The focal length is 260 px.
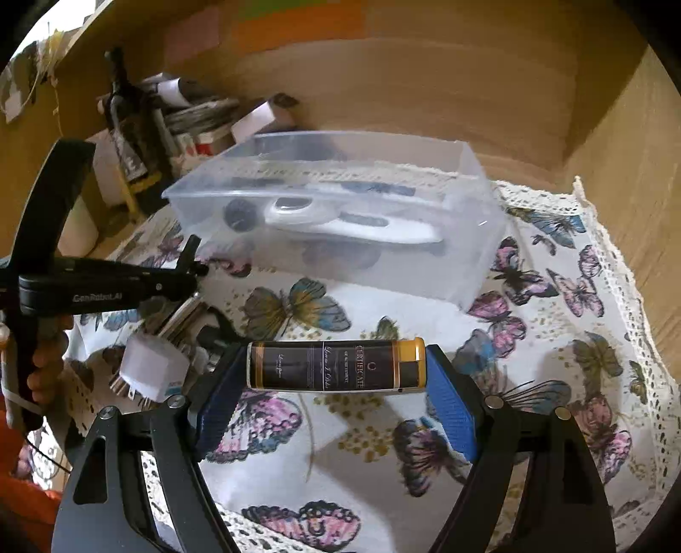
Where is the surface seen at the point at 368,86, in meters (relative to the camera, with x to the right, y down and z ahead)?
(0.048, -0.276, 0.294)

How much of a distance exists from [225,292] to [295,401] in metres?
0.107

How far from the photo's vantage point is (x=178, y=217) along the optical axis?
20.0cm

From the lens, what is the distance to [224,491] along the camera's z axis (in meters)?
0.096

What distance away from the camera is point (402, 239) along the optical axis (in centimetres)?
15.0

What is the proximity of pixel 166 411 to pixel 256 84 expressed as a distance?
0.449 meters

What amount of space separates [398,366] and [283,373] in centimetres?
4.8

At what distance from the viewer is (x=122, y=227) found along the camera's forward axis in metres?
0.329

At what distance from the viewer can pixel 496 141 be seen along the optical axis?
0.942 ft

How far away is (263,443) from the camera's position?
0.385 ft

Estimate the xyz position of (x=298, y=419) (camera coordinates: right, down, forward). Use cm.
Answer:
(-1.9, 7.4, 12.8)

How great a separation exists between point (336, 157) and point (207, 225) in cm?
18.4

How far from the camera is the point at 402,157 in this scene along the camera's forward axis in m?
0.277

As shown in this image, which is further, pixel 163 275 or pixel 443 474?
pixel 163 275

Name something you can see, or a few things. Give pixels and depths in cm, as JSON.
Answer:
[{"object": "gold cap", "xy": [414, 352], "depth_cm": 10.5}, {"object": "box", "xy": [425, 264], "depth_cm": 15.8}]

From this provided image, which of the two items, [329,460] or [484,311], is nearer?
[329,460]

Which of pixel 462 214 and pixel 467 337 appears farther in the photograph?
pixel 467 337

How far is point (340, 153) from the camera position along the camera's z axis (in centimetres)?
29.3
